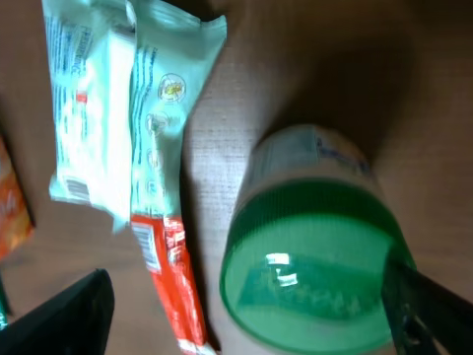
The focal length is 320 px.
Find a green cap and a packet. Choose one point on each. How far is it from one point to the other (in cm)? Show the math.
Green cap: at (314, 236), depth ≈ 9.5 cm
Packet: at (89, 29), depth ≈ 13.1 cm
Offset in the image plane ≈ 11.5 cm
Depth offset = 13.1 - 9.5 = 3.6 cm
Total distance = √(offset in the image plane² + depth offset²) = √(11.5² + 3.6²) = 12.1 cm
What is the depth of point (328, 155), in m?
0.130
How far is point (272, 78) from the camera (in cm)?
15.8
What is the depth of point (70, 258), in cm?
23.8
